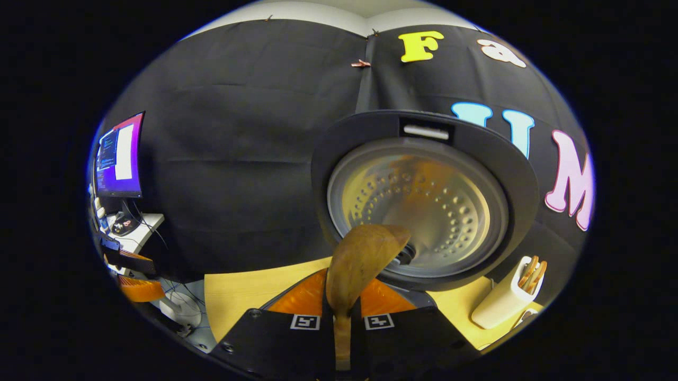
Question: Which one is less deep in the scene, the point at (344, 151) or the point at (429, 125)?
A) the point at (429, 125) B) the point at (344, 151)
Answer: A

Question: How far does the camera sit from the point at (437, 104)?
A) 1.026 metres B) 1.823 metres C) 0.578 metres
Answer: C

Question: Now find how far the point at (479, 146) is from the point at (429, 125).
A) 0.070 metres B) 0.126 metres C) 0.021 metres D) 0.038 metres
Answer: D

Question: I need to know: is the point at (306, 193) nearer the camera than the point at (328, 175) is?
A) Yes B) No
Answer: B

